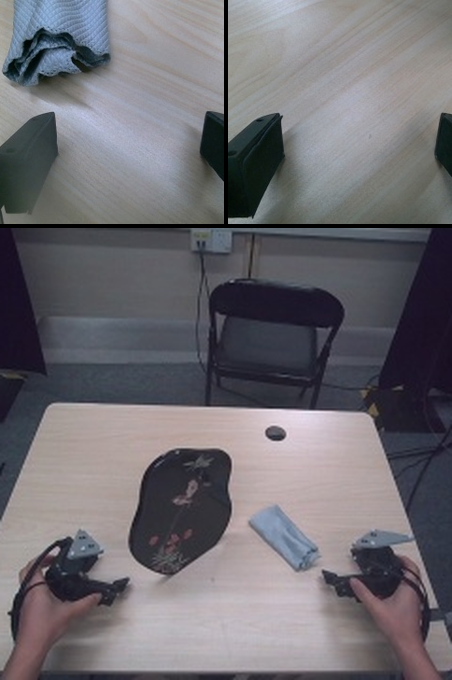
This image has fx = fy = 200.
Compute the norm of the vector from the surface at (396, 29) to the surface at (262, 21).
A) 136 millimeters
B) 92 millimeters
B)

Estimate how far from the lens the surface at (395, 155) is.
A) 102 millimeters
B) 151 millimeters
A)

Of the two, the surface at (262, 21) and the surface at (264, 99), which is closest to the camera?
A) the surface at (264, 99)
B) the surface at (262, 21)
A)

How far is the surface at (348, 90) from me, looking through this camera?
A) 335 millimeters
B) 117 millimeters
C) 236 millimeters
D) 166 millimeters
B)

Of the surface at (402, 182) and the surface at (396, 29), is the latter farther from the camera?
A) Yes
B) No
A)

